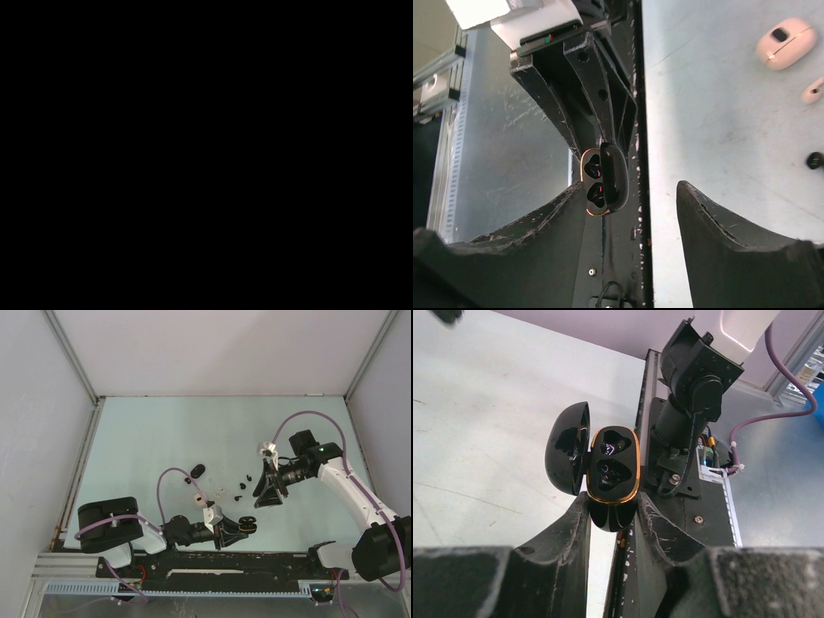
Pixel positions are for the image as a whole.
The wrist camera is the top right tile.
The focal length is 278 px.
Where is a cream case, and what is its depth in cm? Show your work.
Pixel: (786, 43)
Edges: (774, 27), (799, 58)
Span in pixels = √((799 − 774)² + (58 − 27)²) = 40 px
Actual span ≈ 4.4 cm
Distance = focal length × actual span / span in pixels = 278 × 4.4 / 40 = 30.6 cm
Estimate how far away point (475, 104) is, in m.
0.641
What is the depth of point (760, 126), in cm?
30.5
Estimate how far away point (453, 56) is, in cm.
71.9
